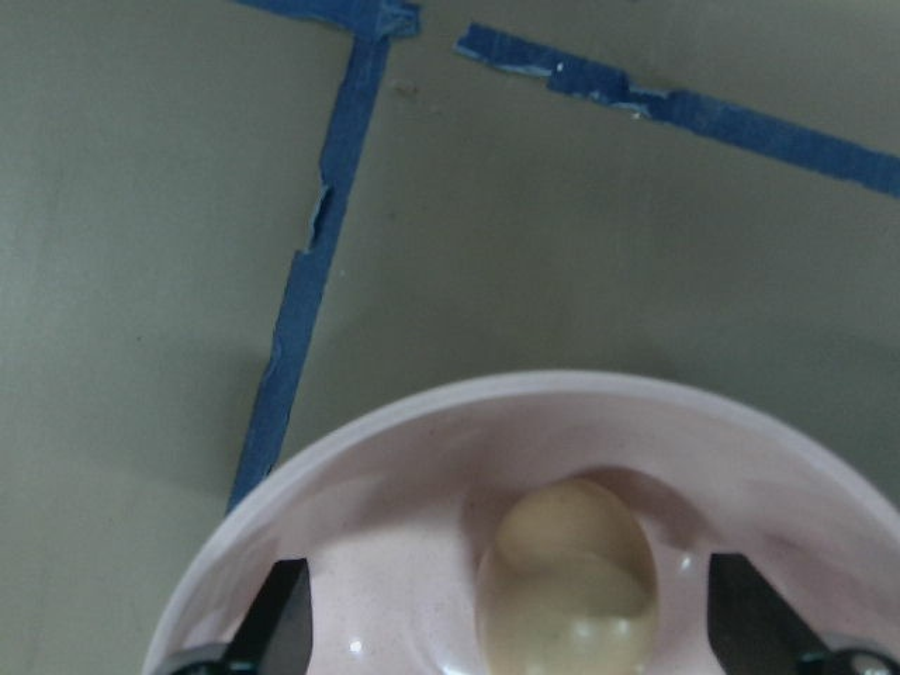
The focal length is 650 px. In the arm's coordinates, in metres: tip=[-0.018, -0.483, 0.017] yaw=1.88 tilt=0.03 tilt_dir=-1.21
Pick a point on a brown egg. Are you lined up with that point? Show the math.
Brown egg: pixel (567, 577)
Going straight down, the gripper lands at: (504, 572)
Error right in the picture: about 0.014 m
Error up in the picture: about 0.006 m
Picture right, in the arm's axes = (cos(yaw), sin(yaw)) = (cos(1.88), sin(1.88)) = (-0.304, 0.953)
Picture up, in the arm's axes = (-sin(yaw), cos(yaw)) = (-0.953, -0.304)
Move = error right * picture right + error up * picture up = 0.014 * (-0.304, 0.953) + 0.006 * (-0.953, -0.304) = (-0.010, 0.012) m
Goal = tip + move = (-0.018, -0.483) + (-0.010, 0.012) = (-0.028, -0.471) m
Length of the move = sqrt((-0.010)^2 + 0.012^2) = 0.016 m
Lined up (within 0.02 m)? 0.016 < 0.02, so yes
